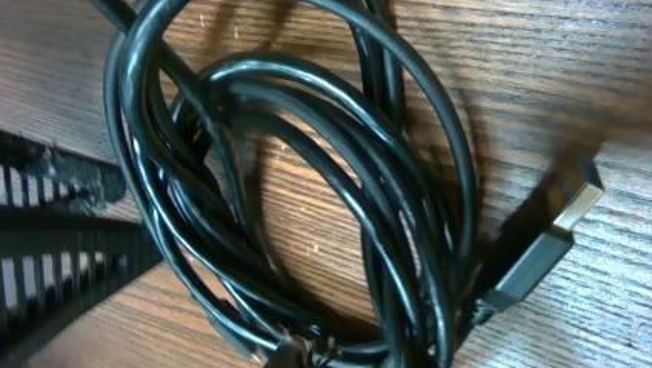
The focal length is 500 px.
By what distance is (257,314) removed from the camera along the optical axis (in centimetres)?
16.1

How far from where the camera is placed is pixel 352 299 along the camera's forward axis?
0.163 meters

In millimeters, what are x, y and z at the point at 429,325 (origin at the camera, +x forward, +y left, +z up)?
(119, -25, -34)

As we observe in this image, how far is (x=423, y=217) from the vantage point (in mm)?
113

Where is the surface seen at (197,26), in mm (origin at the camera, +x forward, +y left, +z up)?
(150, 37, 46)

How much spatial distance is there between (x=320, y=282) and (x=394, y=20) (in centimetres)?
9.1

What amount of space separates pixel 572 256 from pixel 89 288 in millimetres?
141

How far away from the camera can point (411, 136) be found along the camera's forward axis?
0.409ft

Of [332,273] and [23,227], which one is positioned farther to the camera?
[332,273]

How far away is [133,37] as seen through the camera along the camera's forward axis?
0.116 m

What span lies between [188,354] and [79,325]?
0.105 m

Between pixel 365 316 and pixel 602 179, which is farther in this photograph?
pixel 365 316

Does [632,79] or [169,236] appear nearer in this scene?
[632,79]

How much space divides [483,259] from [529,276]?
18mm

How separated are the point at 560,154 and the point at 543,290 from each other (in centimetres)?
3.7

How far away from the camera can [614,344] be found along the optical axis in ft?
0.385

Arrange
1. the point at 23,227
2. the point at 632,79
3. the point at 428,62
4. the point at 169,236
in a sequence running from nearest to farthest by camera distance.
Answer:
the point at 632,79 → the point at 428,62 → the point at 23,227 → the point at 169,236

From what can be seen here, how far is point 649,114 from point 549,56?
0.022 metres

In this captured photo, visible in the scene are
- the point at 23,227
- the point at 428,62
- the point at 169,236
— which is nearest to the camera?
the point at 428,62

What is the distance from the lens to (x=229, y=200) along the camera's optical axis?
0.161 metres

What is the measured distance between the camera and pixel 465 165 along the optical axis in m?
0.111

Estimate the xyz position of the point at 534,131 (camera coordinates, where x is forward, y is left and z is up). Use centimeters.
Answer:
(10.6, -4.6, 1.2)

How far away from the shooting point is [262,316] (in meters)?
0.161
